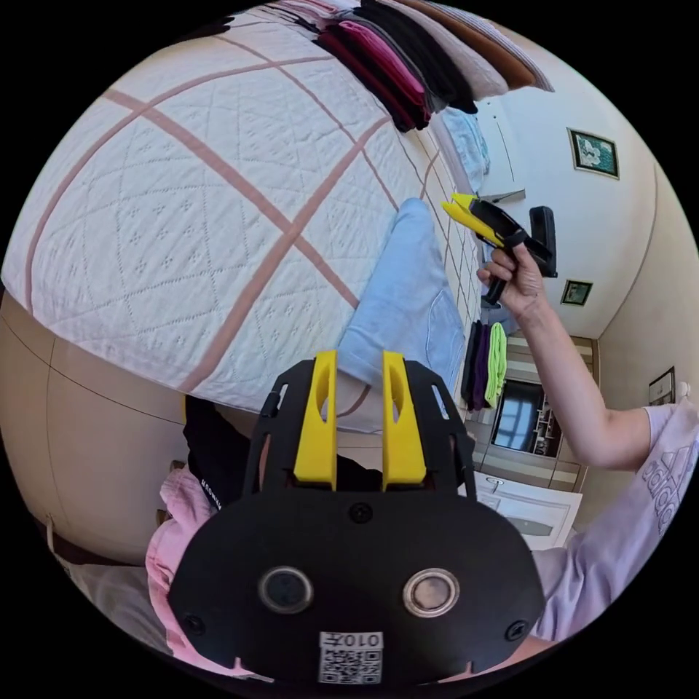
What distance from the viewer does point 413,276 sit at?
0.806ft

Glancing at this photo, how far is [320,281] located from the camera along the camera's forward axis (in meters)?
0.183

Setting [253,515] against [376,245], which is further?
[376,245]

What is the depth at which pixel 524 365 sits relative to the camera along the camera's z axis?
3.012 meters

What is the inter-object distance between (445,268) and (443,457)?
21.56 inches

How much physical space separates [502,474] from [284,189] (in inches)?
166.49

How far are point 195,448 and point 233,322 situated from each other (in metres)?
0.407

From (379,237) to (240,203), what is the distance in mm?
182

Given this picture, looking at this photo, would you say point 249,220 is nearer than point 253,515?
No

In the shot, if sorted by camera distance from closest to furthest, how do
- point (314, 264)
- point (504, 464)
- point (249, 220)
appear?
point (249, 220)
point (314, 264)
point (504, 464)

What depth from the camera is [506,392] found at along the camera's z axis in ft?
10.246

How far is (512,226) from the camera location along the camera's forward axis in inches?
6.98

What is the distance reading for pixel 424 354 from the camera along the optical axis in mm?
297

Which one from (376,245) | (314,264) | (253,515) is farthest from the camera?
(376,245)

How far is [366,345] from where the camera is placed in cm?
20.8

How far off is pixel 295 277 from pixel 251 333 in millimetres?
59

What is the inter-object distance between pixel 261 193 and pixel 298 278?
8.0cm

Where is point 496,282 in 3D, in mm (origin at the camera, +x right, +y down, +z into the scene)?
(208, -107, 239)

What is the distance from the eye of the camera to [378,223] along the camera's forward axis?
0.785 feet

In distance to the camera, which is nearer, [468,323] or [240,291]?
[240,291]

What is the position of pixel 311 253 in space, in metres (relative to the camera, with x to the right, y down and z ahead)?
(-0.036, -0.093, 0.169)

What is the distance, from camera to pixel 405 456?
6.7 centimetres

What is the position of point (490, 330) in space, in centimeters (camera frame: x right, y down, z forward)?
(63.7, -11.9, 81.1)
